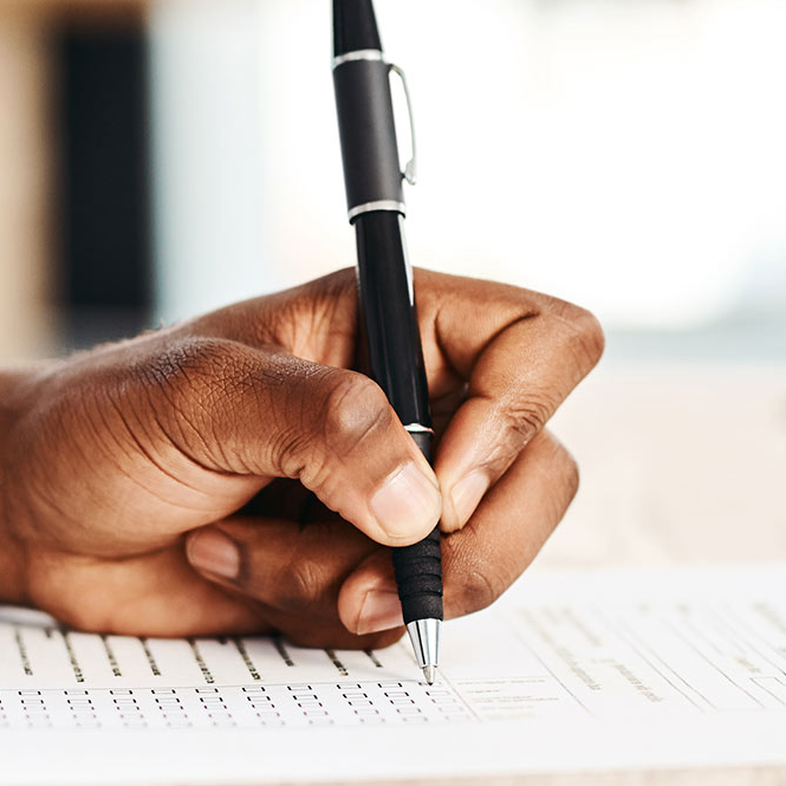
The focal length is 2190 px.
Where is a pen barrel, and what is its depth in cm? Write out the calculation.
Location: (396, 382)
Opposite edges: (378, 212), (427, 617)
Size in the image = √((427 − 378)² + (617 − 212)²) = 408 px
Physical size ≈ 7.7 cm
Distance = focal length × physical size / size in the image = 2190 × 7.7 / 408 = 41.3 cm
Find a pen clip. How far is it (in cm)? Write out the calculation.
Location: (410, 124)
Opposite edges: (395, 65), (413, 186)
Size in the image = √((413 − 395)² + (186 − 65)²) = 122 px
Physical size ≈ 2.4 cm
Distance = focal length × physical size / size in the image = 2190 × 2.4 / 122 = 43.1 cm
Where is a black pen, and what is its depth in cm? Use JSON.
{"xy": [383, 272], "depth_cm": 41.6}
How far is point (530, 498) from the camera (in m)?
0.42
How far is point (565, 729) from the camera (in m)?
0.37
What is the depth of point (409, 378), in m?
0.41
